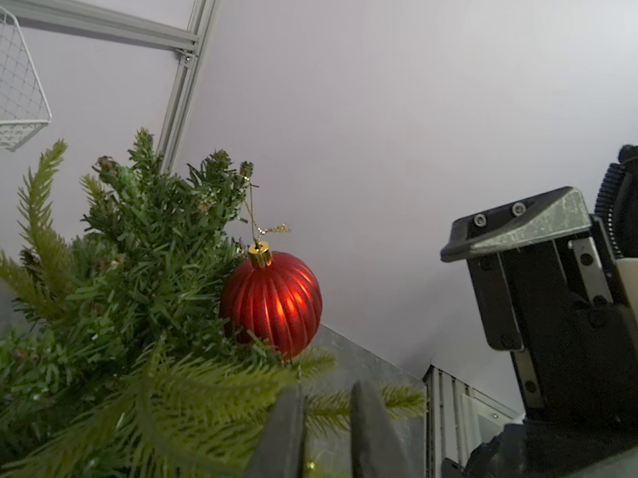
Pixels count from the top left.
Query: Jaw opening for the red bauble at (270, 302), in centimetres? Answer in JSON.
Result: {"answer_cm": 5.3}
